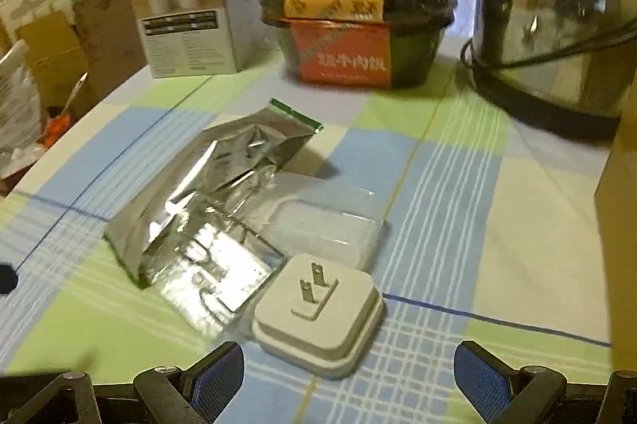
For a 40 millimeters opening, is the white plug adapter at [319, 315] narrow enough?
No.

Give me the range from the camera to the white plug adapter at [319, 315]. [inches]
9 inches.

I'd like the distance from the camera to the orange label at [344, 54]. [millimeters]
403 millimeters.

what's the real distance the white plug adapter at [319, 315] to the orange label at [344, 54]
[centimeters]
30 centimeters.

